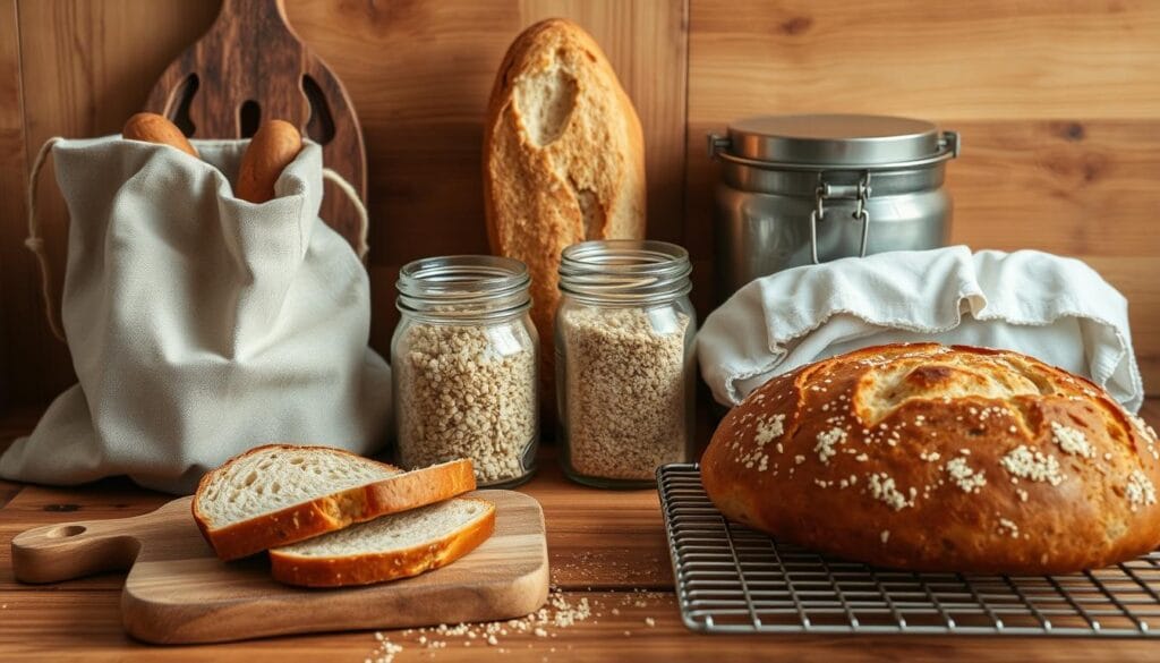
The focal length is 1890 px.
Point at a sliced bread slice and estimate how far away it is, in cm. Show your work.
Location: (308, 495)
Opposite edges: (193, 510), (474, 475)
Apparent span = sqrt((474 - 193)**2 + (510 - 475)**2) = 283 px
Real span ~ 16.9 cm
Distance from the camera = focal length * real span / apparent span = 1890 * 16.9 / 283 = 112.9 cm
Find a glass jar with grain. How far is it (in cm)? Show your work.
Location: (625, 360)
Opposite edges: (623, 485), (628, 239)
Apparent span = sqrt((628 - 623)**2 + (485 - 239)**2) = 246 px
Real span ~ 16.3 cm
Distance from the camera = focal length * real span / apparent span = 1890 * 16.3 / 246 = 125.2 cm
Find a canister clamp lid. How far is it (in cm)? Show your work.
Location: (834, 143)
Opposite edges: (709, 143), (957, 143)
Apparent span = 957 - 709 = 248 px
Real span ~ 17.1 cm
Distance from the camera = focal length * real span / apparent span = 1890 * 17.1 / 248 = 130.3 cm
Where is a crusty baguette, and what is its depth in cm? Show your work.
Location: (561, 158)
Opposite edges: (549, 394), (564, 22)
Apparent span = sqrt((564 - 549)**2 + (394 - 22)**2) = 372 px
Real span ~ 26.3 cm
Distance from the camera = focal length * real span / apparent span = 1890 * 26.3 / 372 = 133.6 cm
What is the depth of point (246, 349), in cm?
123.0
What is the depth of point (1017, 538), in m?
1.040
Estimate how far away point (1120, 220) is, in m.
1.426
